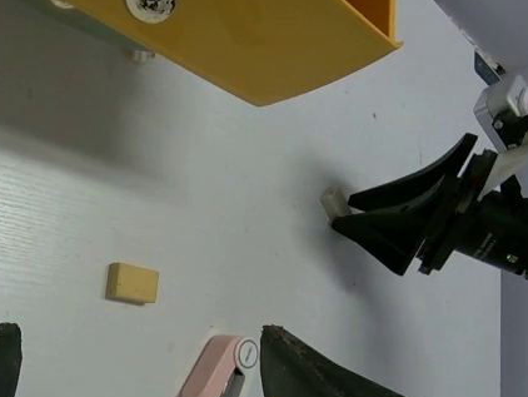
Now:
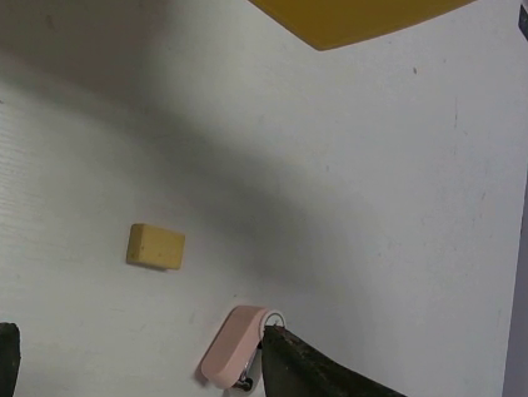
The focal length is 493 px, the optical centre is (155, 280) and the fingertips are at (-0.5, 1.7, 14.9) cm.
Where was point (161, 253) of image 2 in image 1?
[137, 289]
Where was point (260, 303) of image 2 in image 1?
[235, 332]
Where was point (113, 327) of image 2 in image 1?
[95, 357]
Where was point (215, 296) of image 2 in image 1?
[192, 327]
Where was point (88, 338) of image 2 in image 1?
[73, 368]
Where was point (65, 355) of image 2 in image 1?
[52, 383]
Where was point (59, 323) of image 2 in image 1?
[46, 354]
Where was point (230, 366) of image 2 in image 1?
[208, 390]
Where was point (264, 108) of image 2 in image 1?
[229, 156]
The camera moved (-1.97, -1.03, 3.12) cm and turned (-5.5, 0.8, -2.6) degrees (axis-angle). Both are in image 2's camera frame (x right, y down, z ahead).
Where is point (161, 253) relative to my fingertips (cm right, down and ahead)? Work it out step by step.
Same point in image 1: (137, 289)
Lens distortion: small
Corrected for the turn = (137, 289) rotated by (5.5, -0.8, 2.6) degrees = (131, 241)
Disparity in x = 131 - 161 = -30 px
Pixels from centre = 131 - 155 = -24 px
Depth = (focal length * move right - pixels from centre * move ahead) / disparity = (493 * (-1.97) - (-24) * 3.12) / (-30) = (-971.21 - (-74.88)) / (-30) = -896.33 / (-30) = 29.9 cm
Right of the camera = (x - centre x) * depth / focal length = (161 - 155) * 29.9 / 493 = 0.4 cm
Down from the camera = (y - centre y) * depth / focal length = (253 - 280) * 29.9 / 493 = -1.6 cm
From the fingertips = (right, down, depth) - fingertips = (0.4, -1.6, 29.9) - (-0.5, 1.7, 14.9) = (0.9, -3.3, 15.0) cm
Between the fingers? no
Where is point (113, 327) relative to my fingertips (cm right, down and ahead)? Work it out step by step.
Same point in image 1: (95, 357)
Lens distortion: small
Corrected for the turn = (95, 357) rotated by (5.5, -0.8, 2.6) degrees = (86, 306)
Disparity in x = 86 - 113 = -27 px
Pixels from centre = 86 - 155 = -69 px
Depth = (focal length * move right - pixels from centre * move ahead) / disparity = (493 * (-1.97) - (-69) * 3.12) / (-27) = (-971.21 - (-215.28)) / (-27) = -755.93 / (-27) = 28.0 cm
Right of the camera = (x - centre x) * depth / focal length = (113 - 155) * 28.0 / 493 = -2.4 cm
Down from the camera = (y - centre y) * depth / focal length = (327 - 280) * 28.0 / 493 = 2.7 cm
From the fingertips = (right, down, depth) - fingertips = (-2.4, 2.7, 28.0) - (-0.5, 1.7, 14.9) = (-1.9, 1.0, 13.1) cm
Between the fingers? no
